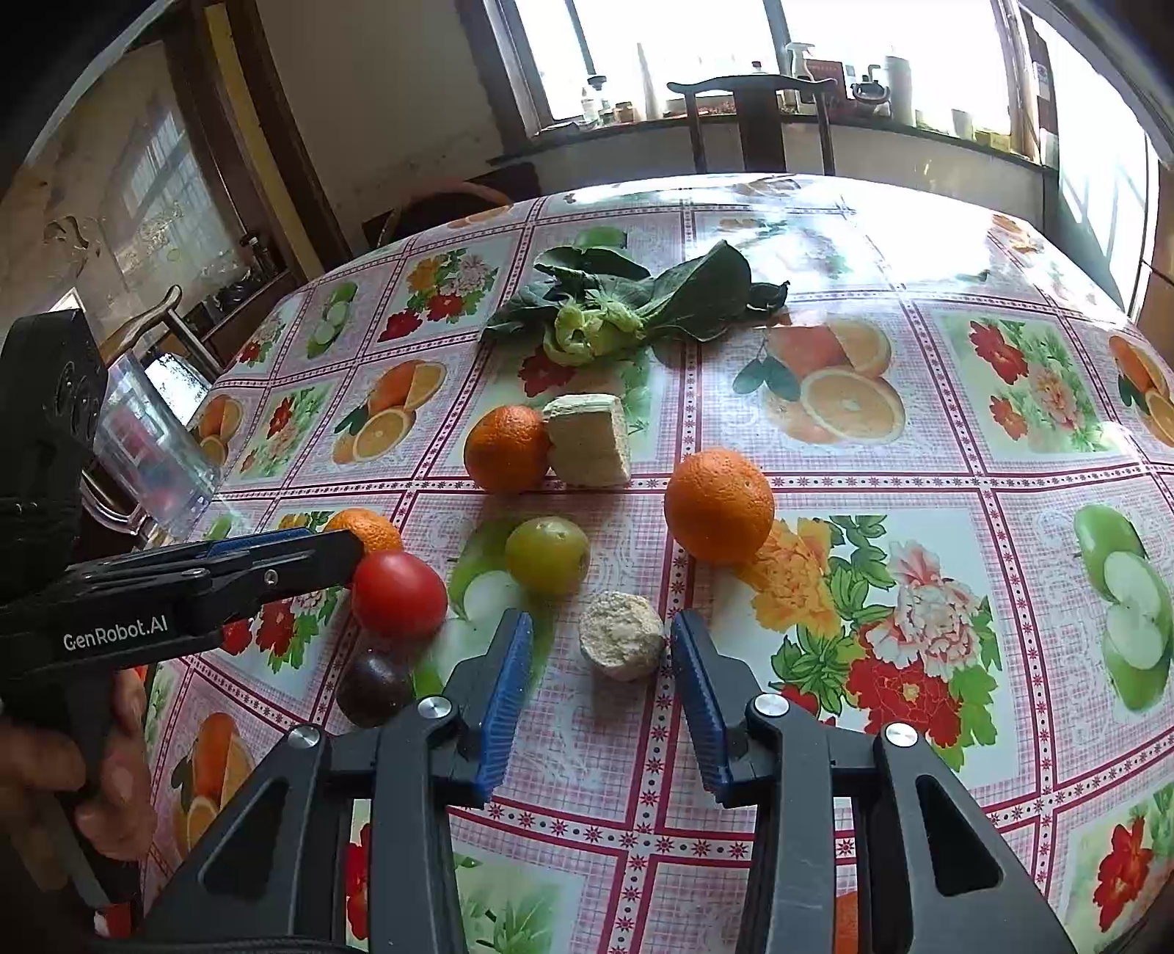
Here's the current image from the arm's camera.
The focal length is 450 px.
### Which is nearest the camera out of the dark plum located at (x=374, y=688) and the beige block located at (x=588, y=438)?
the dark plum

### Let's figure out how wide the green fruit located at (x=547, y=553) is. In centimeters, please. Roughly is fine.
3cm

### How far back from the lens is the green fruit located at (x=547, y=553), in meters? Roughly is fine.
0.13m

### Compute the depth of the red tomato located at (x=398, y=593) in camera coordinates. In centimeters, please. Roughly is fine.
13cm

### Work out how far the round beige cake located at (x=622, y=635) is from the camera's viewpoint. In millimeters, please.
115mm

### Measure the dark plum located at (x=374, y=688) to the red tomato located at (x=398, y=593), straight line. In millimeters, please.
32mm

